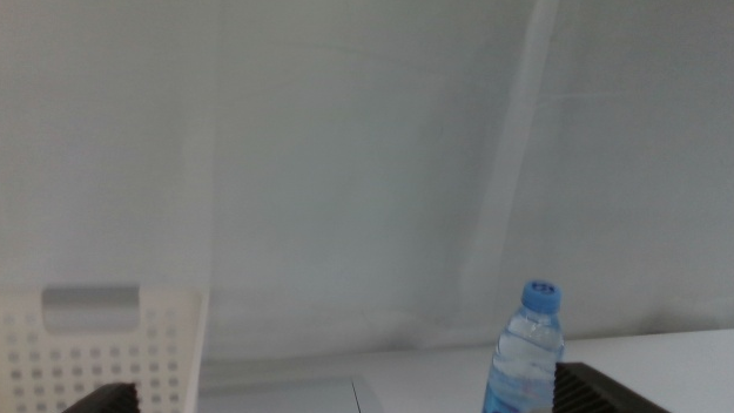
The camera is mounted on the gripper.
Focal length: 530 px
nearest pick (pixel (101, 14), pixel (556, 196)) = pixel (101, 14)
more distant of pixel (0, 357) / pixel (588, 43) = pixel (588, 43)
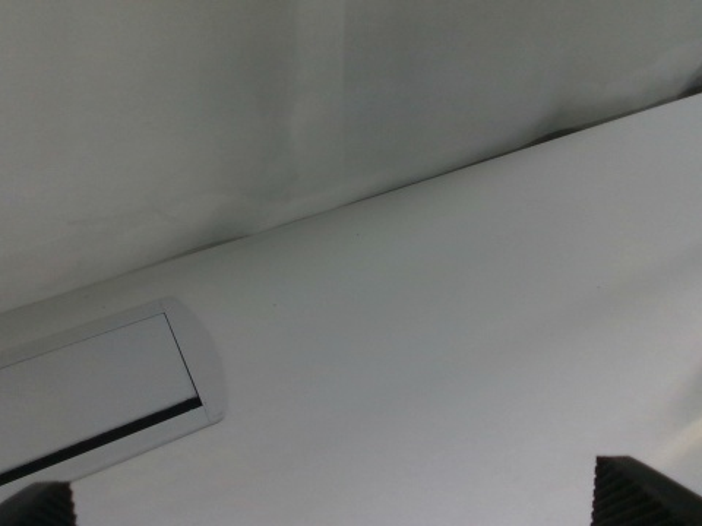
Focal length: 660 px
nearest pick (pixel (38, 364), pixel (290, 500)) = pixel (290, 500)
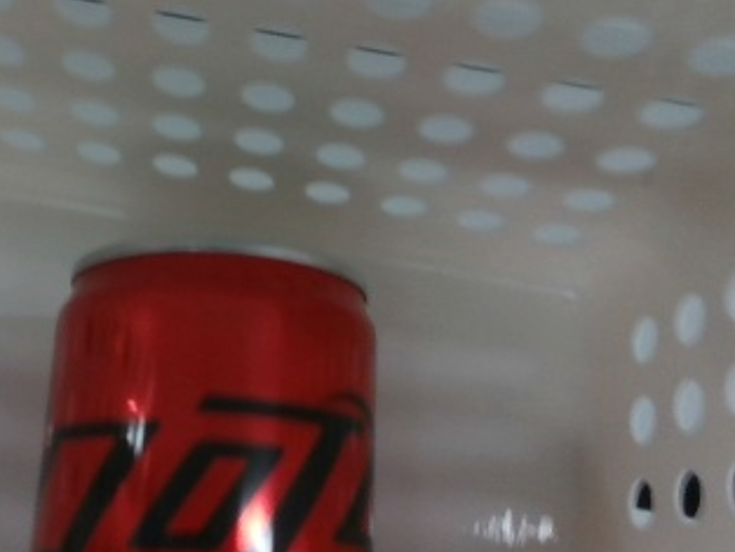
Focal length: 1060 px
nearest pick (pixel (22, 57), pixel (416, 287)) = pixel (22, 57)
